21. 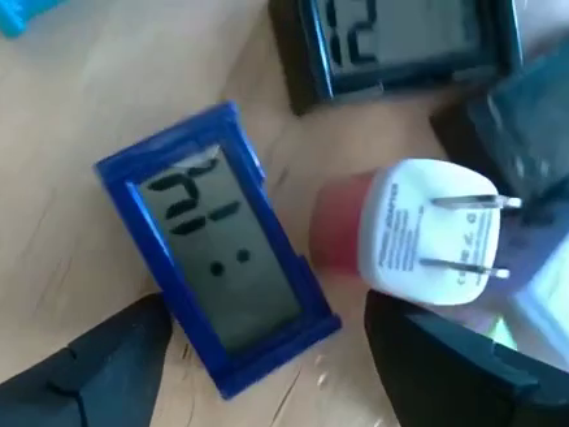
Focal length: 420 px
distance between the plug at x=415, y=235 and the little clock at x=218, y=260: 4 cm
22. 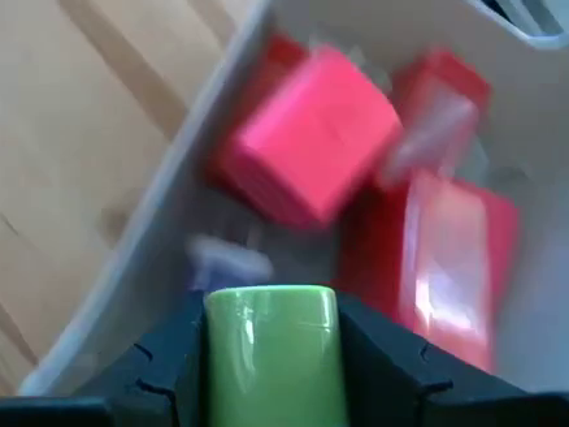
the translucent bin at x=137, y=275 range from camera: 16 cm
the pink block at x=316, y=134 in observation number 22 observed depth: 11 cm
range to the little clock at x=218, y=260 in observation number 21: 9 cm
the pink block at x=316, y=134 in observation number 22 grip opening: 5 cm
